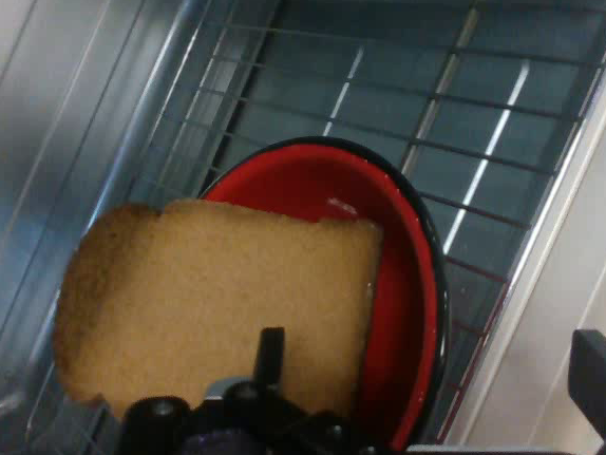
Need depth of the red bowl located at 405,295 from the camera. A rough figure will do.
25 centimeters
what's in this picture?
A slice of bread resting in a red bowl with a black rim, on a wire rack, with part of a black gripper at the bottom edge.
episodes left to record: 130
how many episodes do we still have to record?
130 episodes
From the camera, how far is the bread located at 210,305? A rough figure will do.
26 centimeters
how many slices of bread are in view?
There's one slice of bread.
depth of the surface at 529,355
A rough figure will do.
25 centimeters
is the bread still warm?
Can't tell how warm the bread is from a photo.
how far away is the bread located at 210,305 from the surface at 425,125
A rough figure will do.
15 centimeters
